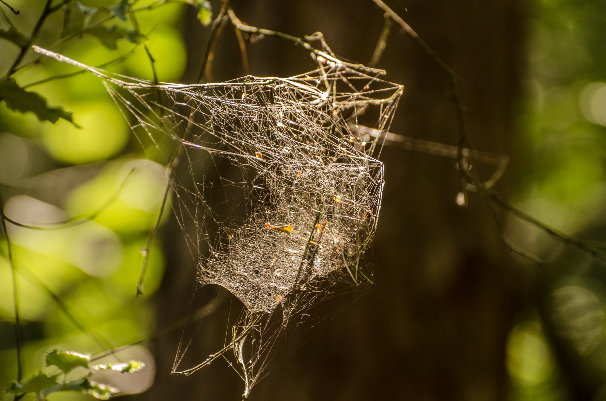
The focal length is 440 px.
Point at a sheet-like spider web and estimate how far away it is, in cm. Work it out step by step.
Pixel: (270, 188)
Endpoints: (248, 391), (251, 76)
Size in the image = sqrt((251 - 248)^2 + (391 - 76)^2) = 315 px
Physical size ≈ 19.4 cm
Distance = focal length * physical size / size in the image = 440 * 19.4 / 315 = 27.1 cm
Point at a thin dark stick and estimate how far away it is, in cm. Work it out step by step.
Pixel: (382, 41)
Endpoints: (373, 66), (390, 17)
Size in the image = sqrt((390 - 373)^2 + (66 - 17)^2) = 52 px
Physical size ≈ 3.7 cm
Distance = focal length * physical size / size in the image = 440 * 3.7 / 52 = 31.3 cm
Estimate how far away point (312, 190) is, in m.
0.259
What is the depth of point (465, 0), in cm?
34.9
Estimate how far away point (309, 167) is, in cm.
25.6
